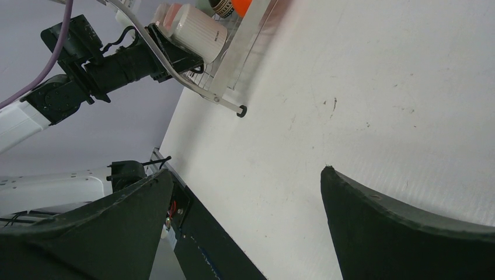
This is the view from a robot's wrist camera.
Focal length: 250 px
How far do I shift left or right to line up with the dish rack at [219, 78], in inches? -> left by 1.9 in
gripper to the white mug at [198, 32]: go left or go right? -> left
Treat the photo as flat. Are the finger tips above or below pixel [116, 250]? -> above
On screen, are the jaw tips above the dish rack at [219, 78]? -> nope
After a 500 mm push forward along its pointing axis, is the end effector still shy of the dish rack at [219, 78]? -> nope
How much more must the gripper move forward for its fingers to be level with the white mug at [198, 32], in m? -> about 0.396 m
